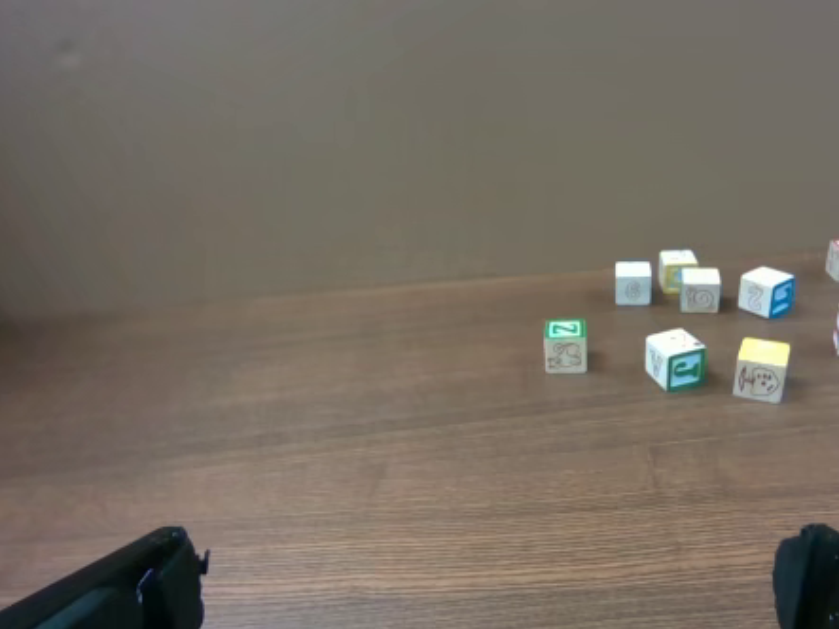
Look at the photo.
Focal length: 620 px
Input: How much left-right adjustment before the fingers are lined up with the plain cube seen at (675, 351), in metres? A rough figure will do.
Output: right 0.12 metres
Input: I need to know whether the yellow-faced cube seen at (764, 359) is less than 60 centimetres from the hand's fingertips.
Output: yes
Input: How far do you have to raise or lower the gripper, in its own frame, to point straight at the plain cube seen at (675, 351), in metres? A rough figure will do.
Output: down 0.12 metres
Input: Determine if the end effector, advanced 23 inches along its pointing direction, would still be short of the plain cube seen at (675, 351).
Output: no
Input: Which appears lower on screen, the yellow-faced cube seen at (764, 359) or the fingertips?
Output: the fingertips
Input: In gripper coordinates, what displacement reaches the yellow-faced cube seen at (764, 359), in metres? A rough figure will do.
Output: right 0.17 metres, then down 0.11 metres, then forward 0.28 metres
